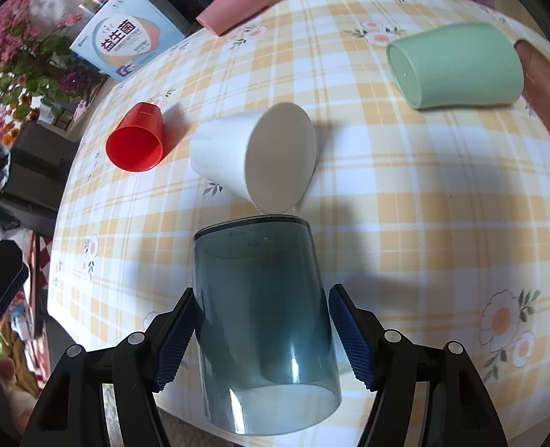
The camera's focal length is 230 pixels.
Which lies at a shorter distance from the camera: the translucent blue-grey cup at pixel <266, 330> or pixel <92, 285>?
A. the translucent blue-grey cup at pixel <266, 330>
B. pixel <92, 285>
A. the translucent blue-grey cup at pixel <266, 330>
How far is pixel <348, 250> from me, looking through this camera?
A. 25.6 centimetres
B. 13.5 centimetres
B. 13.5 centimetres
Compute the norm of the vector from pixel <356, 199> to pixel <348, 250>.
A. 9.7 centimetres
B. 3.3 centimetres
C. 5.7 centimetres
B. 3.3 centimetres
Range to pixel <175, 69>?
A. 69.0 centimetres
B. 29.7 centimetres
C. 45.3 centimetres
B. 29.7 centimetres
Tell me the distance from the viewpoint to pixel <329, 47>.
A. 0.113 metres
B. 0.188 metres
B. 0.188 metres
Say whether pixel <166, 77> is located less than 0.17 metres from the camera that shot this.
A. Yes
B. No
B. No
